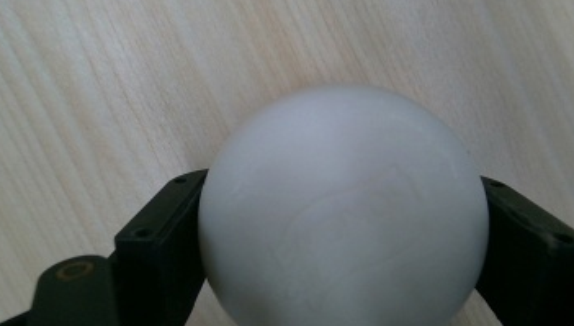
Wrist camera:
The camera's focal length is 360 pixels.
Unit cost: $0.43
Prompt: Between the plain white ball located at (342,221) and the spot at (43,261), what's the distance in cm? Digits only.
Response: 10.3

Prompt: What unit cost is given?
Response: $0.43

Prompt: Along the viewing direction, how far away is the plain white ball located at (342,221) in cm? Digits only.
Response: 6.4

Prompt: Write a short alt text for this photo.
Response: A smooth, rounded whitish object sits between black gripper jaws above a light wood-grain surface.

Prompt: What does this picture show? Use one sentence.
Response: The picture shows a close view of a pale, round, slightly glossy object with black gripper parts on either side, over a light wood-grain surface.

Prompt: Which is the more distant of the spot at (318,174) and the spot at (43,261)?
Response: spot at (43,261)

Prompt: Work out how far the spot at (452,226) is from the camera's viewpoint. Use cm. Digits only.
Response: 6.6

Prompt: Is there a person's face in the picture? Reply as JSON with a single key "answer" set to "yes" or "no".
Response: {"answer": "no"}

